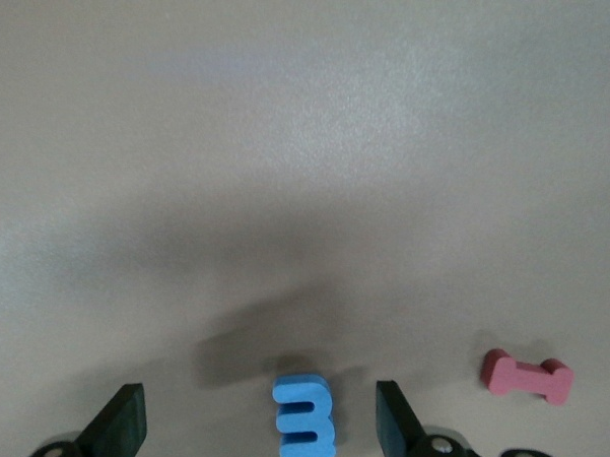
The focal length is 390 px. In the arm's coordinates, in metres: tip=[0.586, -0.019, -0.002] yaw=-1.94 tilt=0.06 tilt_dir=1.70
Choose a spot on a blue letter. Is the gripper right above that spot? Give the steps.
Blue letter: pixel (305, 416)
Going straight down, the gripper lands at: (263, 381)
Offset right in the picture: about 0.018 m
Offset up in the picture: about -0.012 m
Picture right, in the arm's axes = (cos(yaw), sin(yaw)) = (cos(-1.94), sin(-1.94)) = (-0.361, -0.933)
Picture up, in the arm's axes = (-sin(yaw), cos(yaw)) = (0.933, -0.361)
Move = offset right * picture right + offset up * picture up = 0.018 * (-0.361, -0.933) + (-0.012) * (0.933, -0.361) = (-0.018, -0.012) m
New position = tip + move = (0.586, -0.019) + (-0.018, -0.012) = (0.568, -0.031) m
Length of the move = sqrt((-0.018)^2 + (-0.012)^2) = 0.022 m
Lined up (within 0.02 m)? 0.022 >= 0.02, so no
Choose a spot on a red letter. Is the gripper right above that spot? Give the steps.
Red letter: pixel (528, 377)
Going straight down, the gripper lands at: (263, 381)
Offset right in the picture: about 0.109 m
Offset up in the picture: about 0.005 m
Picture right, in the arm's axes = (cos(yaw), sin(yaw)) = (cos(-1.94), sin(-1.94)) = (-0.361, -0.933)
Picture up, in the arm's axes = (-sin(yaw), cos(yaw)) = (0.933, -0.361)
Move = offset right * picture right + offset up * picture up = 0.109 * (-0.361, -0.933) + 0.005 * (0.933, -0.361) = (-0.035, -0.104) m
New position = tip + move = (0.586, -0.019) + (-0.035, -0.104) = (0.551, -0.123) m
Length of the move = sqrt((-0.035)^2 + (-0.104)^2) = 0.110 m
Lined up (within 0.02 m)? 0.110 >= 0.02, so no
